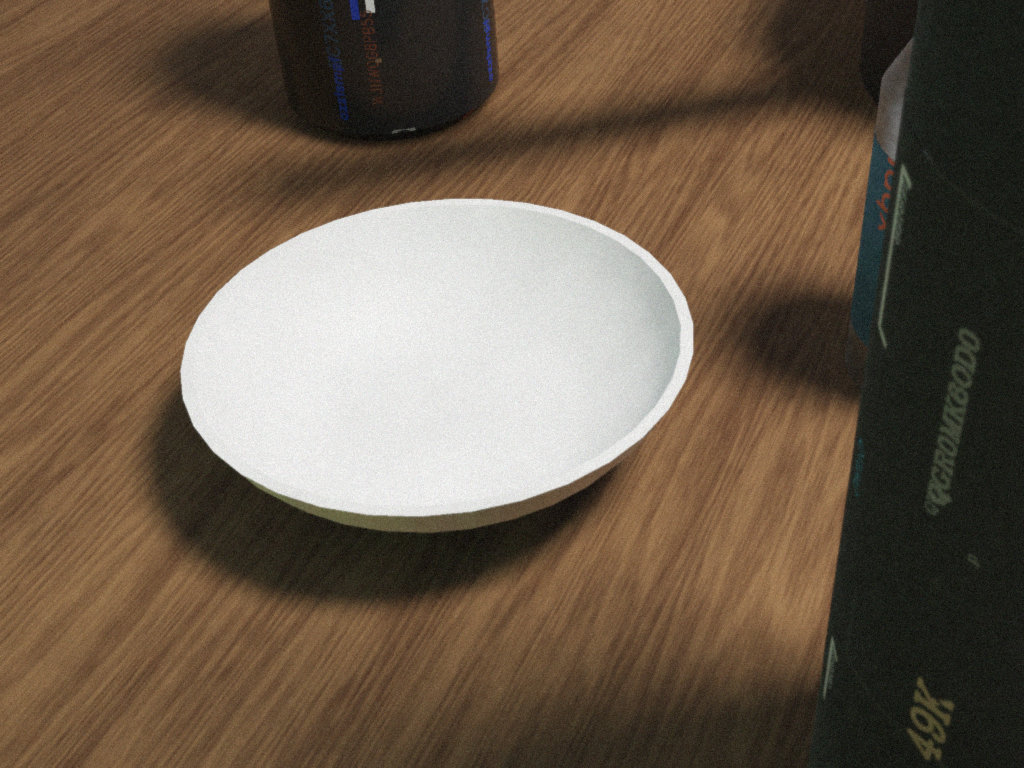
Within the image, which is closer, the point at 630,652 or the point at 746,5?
the point at 630,652

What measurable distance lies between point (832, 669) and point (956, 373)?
0.078 meters

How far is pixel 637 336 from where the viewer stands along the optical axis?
1.123ft

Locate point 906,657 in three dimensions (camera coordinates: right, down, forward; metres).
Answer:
(0.056, 0.039, 0.186)

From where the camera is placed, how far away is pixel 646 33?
0.522 meters

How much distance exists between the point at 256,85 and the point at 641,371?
0.245 meters

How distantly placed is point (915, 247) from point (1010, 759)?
0.074 metres

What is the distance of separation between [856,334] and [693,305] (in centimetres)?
5.4

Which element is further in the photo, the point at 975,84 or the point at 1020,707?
the point at 1020,707

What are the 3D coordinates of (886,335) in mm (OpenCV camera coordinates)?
(49, -6, 170)

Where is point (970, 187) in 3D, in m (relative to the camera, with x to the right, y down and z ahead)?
(0.050, -0.021, 0.142)

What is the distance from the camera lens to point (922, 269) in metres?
0.155

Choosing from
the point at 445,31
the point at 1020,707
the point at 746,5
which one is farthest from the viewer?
the point at 746,5

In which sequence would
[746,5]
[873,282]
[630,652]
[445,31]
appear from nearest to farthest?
1. [630,652]
2. [873,282]
3. [445,31]
4. [746,5]

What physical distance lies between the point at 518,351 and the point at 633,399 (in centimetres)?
4.7

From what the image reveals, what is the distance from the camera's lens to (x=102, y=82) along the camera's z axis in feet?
1.696

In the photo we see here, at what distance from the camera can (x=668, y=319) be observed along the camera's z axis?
33.1 cm

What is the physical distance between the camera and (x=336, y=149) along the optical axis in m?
0.465

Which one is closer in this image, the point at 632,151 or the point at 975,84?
the point at 975,84

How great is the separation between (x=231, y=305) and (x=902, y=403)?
21.8cm

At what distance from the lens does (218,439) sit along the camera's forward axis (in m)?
0.300

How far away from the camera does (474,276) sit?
37.4 cm

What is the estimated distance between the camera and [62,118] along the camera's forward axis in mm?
495
